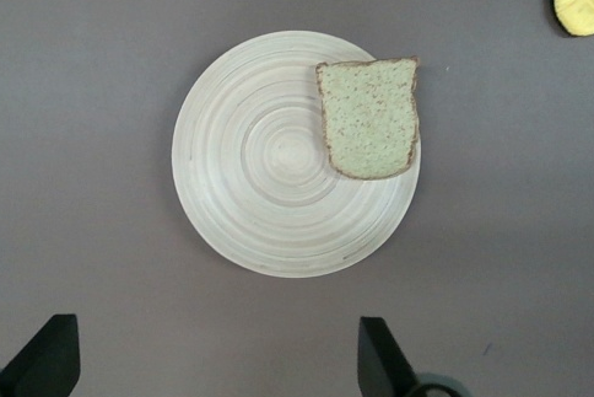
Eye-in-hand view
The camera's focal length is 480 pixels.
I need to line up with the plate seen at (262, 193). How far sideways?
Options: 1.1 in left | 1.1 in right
1.1 in right
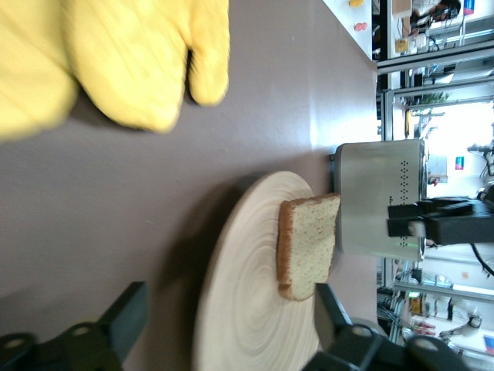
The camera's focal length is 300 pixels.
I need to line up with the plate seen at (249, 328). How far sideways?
0.4 in right
